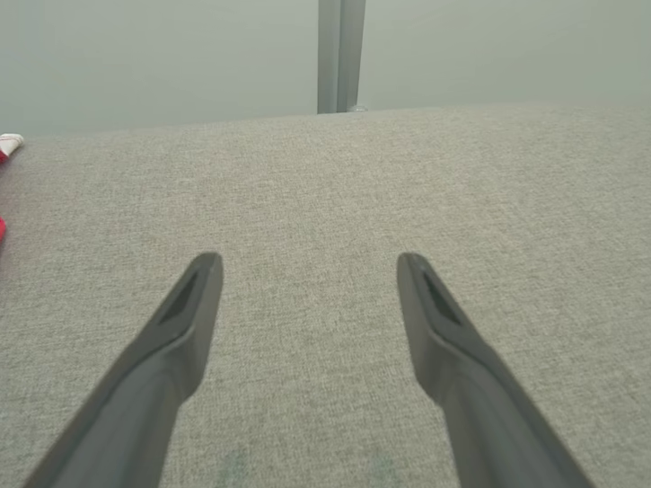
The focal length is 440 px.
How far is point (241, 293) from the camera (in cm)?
19.7
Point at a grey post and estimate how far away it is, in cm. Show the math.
Pixel: (341, 24)
Edges: (318, 23), (364, 24)
Span in the image = √((364 − 318)² + (24 − 23)²) = 46 px
True span ≈ 5.8 cm
Distance from the camera = focal length × true span / span in the image = 440 × 5.8 / 46 = 55.5 cm
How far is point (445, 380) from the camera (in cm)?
8.2
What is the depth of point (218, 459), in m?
0.143
